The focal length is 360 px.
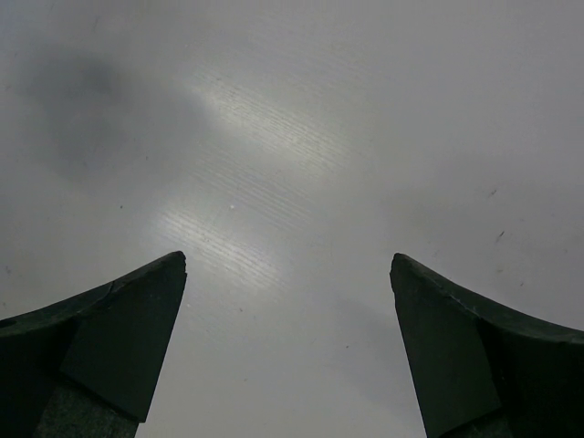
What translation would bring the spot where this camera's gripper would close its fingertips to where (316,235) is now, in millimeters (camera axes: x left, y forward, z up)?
(-21, 183, 1)

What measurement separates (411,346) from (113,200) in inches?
14.04

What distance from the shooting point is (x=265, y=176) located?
343mm

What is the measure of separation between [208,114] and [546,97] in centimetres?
30.0

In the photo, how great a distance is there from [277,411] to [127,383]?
0.911 ft

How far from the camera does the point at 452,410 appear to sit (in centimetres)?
8.9

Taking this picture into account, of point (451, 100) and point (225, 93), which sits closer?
point (451, 100)

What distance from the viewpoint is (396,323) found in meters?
0.317

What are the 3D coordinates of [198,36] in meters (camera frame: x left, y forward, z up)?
(0.102, 0.359, 0.182)

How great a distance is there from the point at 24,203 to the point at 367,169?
38.9cm

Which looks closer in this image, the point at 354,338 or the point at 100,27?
the point at 354,338

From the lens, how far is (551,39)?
289 millimetres

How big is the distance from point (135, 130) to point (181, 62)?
0.085 m

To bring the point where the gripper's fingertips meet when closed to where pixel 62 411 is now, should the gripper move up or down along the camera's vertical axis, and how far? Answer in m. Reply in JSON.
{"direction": "down", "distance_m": 0.023}

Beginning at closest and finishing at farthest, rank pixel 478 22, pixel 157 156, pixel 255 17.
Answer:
1. pixel 478 22
2. pixel 255 17
3. pixel 157 156

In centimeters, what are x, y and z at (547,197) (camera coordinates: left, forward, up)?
(-20.3, 29.0, 1.6)

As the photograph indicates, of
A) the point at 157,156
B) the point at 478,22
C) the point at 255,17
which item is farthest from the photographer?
the point at 157,156

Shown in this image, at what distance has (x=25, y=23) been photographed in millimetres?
409

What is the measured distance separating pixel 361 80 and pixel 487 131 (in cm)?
11.7

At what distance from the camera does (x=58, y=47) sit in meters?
0.398

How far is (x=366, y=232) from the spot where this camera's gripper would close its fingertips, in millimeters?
185

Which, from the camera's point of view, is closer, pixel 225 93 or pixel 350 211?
pixel 350 211

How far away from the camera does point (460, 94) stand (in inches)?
11.99

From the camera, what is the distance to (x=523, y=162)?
294mm

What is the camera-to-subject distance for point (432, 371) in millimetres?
102

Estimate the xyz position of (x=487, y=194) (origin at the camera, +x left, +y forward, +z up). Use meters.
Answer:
(-0.158, 0.300, 0.019)

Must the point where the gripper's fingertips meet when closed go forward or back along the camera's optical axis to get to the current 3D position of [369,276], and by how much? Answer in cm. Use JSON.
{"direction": "forward", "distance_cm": 17.3}
